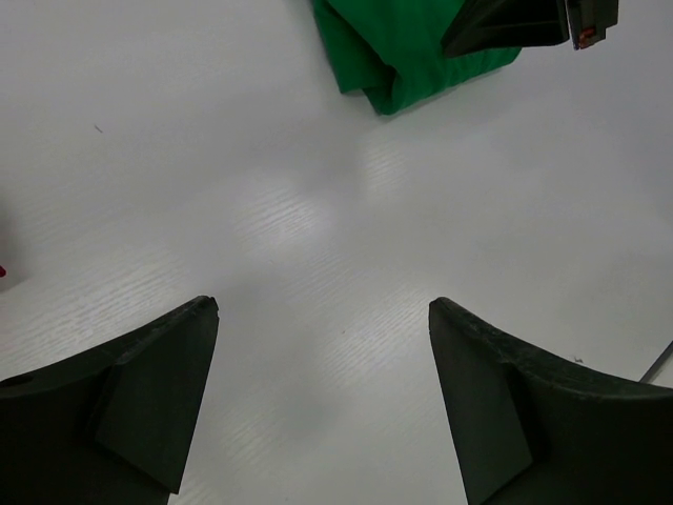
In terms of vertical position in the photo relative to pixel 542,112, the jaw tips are further down.
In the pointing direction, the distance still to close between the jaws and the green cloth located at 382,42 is 25.2 cm.
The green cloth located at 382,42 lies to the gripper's right.
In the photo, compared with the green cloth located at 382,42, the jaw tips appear lower.
